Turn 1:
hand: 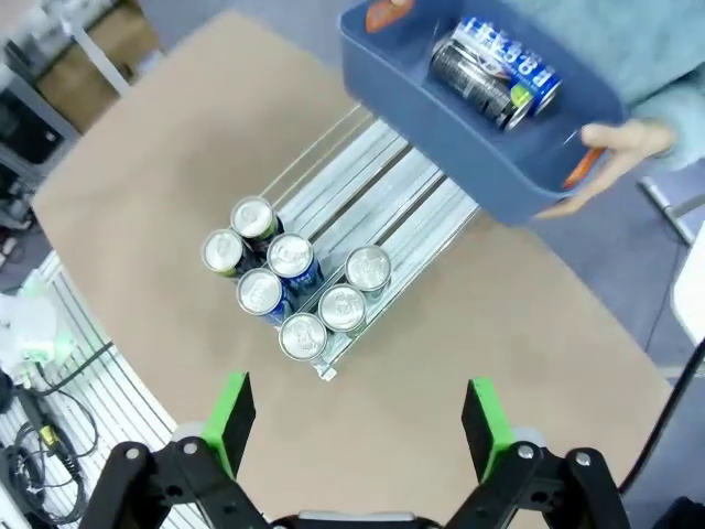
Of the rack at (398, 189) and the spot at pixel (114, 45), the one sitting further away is the spot at pixel (114, 45).
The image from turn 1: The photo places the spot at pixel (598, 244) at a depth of one thousand five hundred twenty-seven millimetres.
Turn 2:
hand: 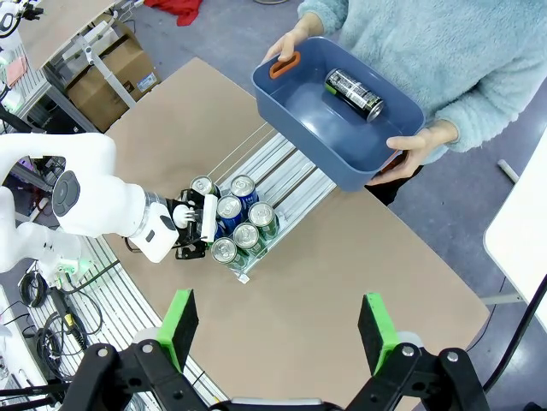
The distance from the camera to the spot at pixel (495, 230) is six hundred eighty-six millimetres.
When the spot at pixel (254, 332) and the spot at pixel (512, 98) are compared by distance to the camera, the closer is the spot at pixel (512, 98).
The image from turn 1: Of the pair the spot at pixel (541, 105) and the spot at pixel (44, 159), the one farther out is the spot at pixel (44, 159).
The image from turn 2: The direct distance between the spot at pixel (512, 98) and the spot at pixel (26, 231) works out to one thousand two hundred thirty-one millimetres.
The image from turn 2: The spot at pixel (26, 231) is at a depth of six hundred ninety-three millimetres.
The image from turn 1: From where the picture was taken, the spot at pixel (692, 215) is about one thousand four hundred eighty-four millimetres away.
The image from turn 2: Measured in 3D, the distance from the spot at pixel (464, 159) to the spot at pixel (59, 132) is two thousand seven hundred sixty-two millimetres.
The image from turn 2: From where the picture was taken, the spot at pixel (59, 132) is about one thousand seven hundred sixty-five millimetres away.
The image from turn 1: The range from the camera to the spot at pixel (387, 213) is five hundred eighty-nine millimetres.
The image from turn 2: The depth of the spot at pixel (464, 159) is one thousand six hundred ninety-four millimetres.
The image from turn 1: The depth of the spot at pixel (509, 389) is five hundred thirty-nine millimetres.
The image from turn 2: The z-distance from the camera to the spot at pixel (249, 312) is six hundred ninety-six millimetres.
